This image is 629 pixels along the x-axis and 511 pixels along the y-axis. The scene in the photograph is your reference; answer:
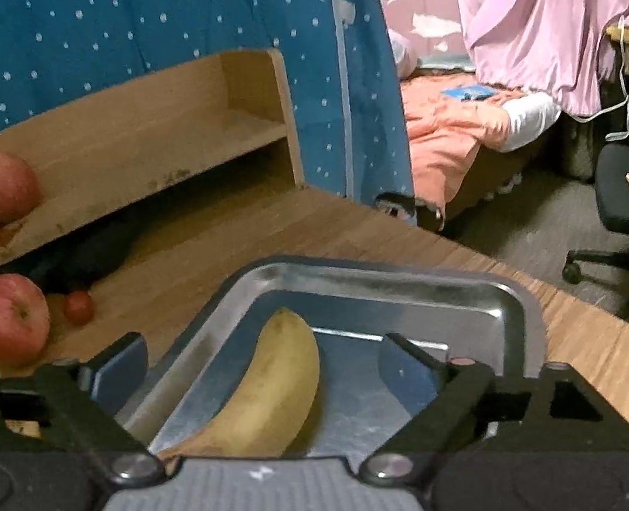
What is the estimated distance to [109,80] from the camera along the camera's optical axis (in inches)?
15.09

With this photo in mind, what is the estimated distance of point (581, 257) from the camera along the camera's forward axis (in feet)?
4.11

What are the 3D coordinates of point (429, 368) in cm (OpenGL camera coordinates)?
(2.9, -2.8, -10.4)

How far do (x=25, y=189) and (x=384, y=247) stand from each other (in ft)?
0.96

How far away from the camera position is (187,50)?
414mm

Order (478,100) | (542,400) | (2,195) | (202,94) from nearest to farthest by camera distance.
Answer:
(542,400) < (2,195) < (202,94) < (478,100)

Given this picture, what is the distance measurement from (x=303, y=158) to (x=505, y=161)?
49.78 inches

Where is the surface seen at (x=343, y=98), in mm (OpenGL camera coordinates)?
(39, 191, -509)

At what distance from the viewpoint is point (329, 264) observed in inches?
11.32

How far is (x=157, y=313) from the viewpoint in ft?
0.96

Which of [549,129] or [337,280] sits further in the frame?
[549,129]

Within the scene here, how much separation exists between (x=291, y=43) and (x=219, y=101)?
106 mm

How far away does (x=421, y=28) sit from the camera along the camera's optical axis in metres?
2.42

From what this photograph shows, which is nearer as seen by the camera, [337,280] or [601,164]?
[337,280]

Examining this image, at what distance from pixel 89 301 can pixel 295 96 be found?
32.7 centimetres

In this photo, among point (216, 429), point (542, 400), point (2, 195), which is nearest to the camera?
point (542, 400)

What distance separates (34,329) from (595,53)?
205.5 cm

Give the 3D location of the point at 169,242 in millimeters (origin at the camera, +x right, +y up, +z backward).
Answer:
(-129, 12, -372)

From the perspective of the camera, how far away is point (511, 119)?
1417mm

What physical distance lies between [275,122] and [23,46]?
260 mm

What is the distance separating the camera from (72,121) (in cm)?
35.7

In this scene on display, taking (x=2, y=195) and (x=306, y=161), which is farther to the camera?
(x=306, y=161)

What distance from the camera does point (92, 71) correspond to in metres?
0.37
